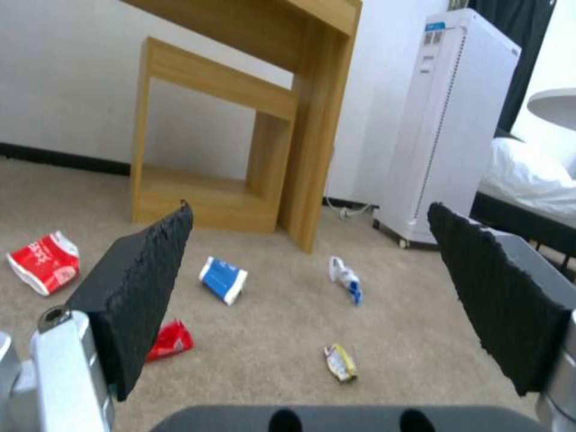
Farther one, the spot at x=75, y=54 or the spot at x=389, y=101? spot at x=389, y=101
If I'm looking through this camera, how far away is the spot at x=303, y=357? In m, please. 0.68
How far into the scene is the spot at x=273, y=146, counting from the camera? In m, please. 1.31
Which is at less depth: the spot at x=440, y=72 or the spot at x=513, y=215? spot at x=440, y=72
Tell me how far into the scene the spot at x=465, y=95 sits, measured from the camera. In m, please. 1.52
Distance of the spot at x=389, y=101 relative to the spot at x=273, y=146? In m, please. 1.19
